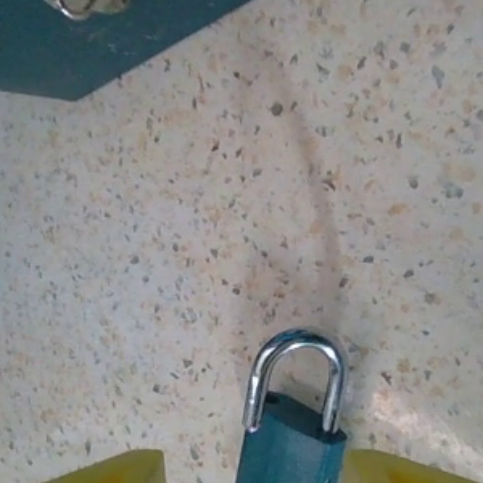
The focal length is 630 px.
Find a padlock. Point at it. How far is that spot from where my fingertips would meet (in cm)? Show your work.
Where the fingertips would meet: pixel (253, 480), depth ≈ 9.3 cm
Padlock: pixel (293, 448), depth ≈ 13.9 cm
Ahead = object depth - fingertip depth = 13.9 - 9.3 = 4.6 cm
Right of the fingertips ≈ 1.0 cm
Down from the fingertips ≈ 1.0 cm
Straight-line distance = sqrt(ahead^2 + right^2 + down^2) = sqrt(4.6^2 + 1.0^2 + 1.0^2) = 4.8 cm
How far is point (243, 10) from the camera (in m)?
0.16
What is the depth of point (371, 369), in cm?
13.5
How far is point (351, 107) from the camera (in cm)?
13.7
